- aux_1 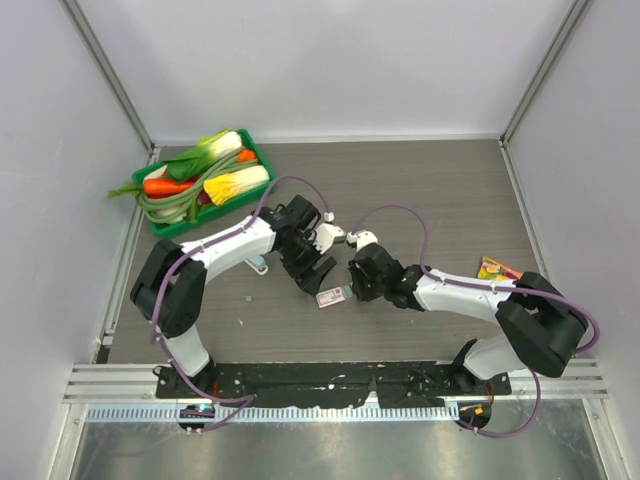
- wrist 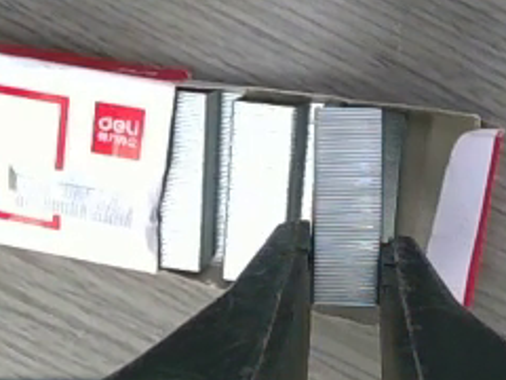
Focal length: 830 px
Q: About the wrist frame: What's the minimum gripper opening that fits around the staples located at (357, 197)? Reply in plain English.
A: 0.012 m or so.
